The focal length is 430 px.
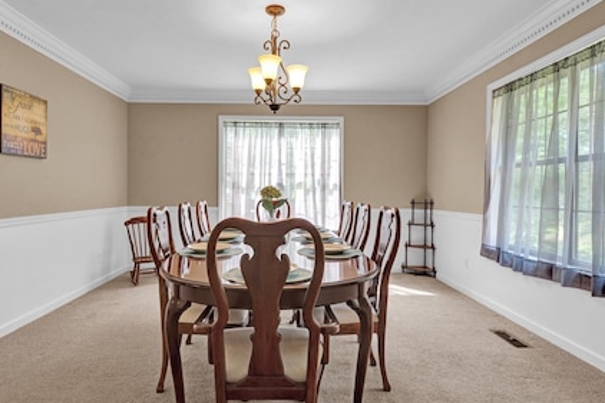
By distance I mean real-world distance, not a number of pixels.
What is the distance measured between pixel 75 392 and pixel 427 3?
135 inches

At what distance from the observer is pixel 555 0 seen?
315 cm

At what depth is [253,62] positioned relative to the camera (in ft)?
14.9

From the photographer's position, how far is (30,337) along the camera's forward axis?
3180 mm

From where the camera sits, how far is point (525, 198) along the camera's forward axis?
3596 mm

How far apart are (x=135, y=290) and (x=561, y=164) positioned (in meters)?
4.23

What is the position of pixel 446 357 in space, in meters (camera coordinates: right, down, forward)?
(0.97, 1.06, 2.99)

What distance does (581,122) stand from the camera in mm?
3024

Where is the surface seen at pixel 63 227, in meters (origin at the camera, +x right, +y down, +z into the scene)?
(-2.36, 0.25, 4.13)

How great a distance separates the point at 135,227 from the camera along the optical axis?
544 cm

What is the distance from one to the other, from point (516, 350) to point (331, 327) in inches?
81.1

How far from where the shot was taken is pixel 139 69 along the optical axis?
481 cm

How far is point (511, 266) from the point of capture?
3749 millimetres

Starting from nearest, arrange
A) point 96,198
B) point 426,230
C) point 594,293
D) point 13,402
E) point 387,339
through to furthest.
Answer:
point 13,402 → point 594,293 → point 387,339 → point 96,198 → point 426,230

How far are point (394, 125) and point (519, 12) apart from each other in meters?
2.76

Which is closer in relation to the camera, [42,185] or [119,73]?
[42,185]

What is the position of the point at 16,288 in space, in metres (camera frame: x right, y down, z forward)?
(-2.32, 0.70, 3.38)

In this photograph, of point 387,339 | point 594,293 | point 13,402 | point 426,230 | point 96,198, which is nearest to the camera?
point 13,402

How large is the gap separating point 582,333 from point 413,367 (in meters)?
1.20

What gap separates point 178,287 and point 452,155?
4.25 meters

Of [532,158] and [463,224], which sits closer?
[532,158]

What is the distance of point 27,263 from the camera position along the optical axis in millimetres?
3543

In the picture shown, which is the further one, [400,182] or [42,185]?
[400,182]
